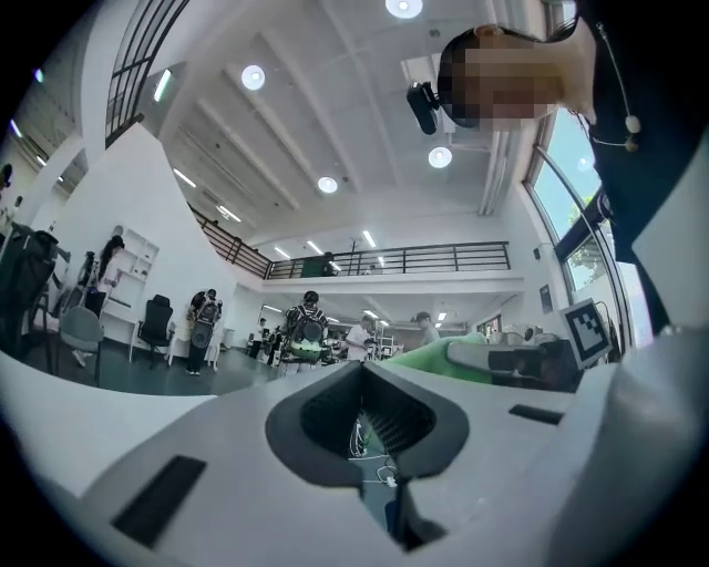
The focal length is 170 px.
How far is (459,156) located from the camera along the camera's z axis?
2.912m

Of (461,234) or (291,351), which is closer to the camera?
(291,351)

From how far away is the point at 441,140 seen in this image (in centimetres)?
286.9

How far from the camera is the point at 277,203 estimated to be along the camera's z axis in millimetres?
4908

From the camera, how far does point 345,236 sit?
4.824 m

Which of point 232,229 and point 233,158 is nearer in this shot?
point 233,158

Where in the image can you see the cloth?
(438, 358)

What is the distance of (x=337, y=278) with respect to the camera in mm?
4125

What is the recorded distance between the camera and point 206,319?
2190 mm

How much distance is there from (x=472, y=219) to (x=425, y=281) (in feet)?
7.542

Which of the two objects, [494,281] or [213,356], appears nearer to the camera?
[213,356]

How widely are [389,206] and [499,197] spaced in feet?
9.393

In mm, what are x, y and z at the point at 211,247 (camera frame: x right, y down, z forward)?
(-2979, -668, 2715)

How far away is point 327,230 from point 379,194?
72.97 inches

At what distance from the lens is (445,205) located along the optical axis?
397.2cm

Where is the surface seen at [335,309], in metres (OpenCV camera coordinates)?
(-0.682, 0.886, 4.963)

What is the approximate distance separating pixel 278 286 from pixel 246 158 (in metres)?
3.866

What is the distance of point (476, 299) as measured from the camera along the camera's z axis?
3.589 meters
